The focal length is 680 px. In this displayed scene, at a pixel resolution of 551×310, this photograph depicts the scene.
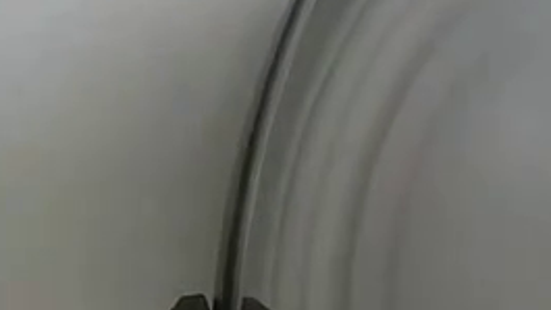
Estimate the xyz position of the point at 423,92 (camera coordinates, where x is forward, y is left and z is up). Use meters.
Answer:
(0.146, -0.029, 0.012)

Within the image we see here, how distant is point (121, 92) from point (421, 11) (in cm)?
6.5

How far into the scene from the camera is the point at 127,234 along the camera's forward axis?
0.147 m

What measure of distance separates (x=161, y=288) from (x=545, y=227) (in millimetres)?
85

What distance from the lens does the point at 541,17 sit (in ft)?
0.508

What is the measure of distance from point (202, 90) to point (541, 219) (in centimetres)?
8.0

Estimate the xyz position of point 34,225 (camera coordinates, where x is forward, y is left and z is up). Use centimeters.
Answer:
(13.9, 5.2, -1.5)

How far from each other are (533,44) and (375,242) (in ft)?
0.178

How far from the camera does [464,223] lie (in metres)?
0.150

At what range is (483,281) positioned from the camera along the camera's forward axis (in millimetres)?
152

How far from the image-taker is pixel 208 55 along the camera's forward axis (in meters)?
0.162

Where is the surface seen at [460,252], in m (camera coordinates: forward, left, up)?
(0.150, -0.038, -0.021)

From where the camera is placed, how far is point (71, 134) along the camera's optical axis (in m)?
0.145

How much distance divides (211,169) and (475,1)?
0.065 m

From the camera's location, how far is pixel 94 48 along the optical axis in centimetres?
15.0

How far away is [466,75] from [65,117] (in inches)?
3.36

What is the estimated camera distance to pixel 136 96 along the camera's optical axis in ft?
0.502

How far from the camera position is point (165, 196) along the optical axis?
0.499 ft
